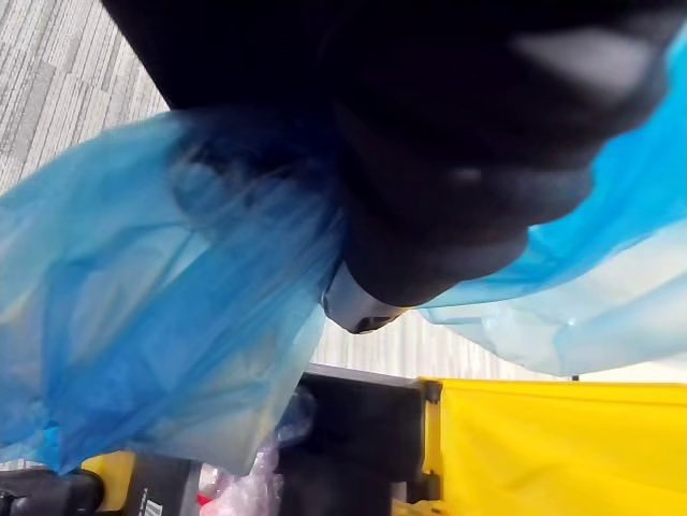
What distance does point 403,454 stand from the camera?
396 mm

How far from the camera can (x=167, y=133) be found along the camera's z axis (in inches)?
4.14

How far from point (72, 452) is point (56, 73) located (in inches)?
24.74

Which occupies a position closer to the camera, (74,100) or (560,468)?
(560,468)

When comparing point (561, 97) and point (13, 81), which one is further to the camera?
point (13, 81)

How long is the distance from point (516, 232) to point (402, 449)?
400 mm

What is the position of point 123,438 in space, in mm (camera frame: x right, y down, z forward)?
(-88, 65, 124)

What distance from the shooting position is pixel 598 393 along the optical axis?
29.7 cm

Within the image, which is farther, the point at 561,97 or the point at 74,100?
the point at 74,100

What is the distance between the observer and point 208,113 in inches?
3.98

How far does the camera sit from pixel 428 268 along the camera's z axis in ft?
0.278

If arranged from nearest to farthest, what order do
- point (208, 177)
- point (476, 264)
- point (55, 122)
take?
point (476, 264), point (208, 177), point (55, 122)

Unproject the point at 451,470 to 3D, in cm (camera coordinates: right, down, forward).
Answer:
(11.2, 22.7, 36.5)

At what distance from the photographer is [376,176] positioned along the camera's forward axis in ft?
0.229

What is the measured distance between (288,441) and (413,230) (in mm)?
478

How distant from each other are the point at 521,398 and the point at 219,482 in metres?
0.405

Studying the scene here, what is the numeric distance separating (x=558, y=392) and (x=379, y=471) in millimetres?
231

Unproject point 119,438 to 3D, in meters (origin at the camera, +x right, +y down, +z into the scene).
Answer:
(-0.089, 0.065, 0.124)

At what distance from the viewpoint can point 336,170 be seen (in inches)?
3.62

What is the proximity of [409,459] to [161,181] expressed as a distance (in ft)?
1.328

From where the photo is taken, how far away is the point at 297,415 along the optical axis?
47.3cm

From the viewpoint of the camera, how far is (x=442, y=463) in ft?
1.223

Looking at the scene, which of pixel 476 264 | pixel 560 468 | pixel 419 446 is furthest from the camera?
pixel 419 446
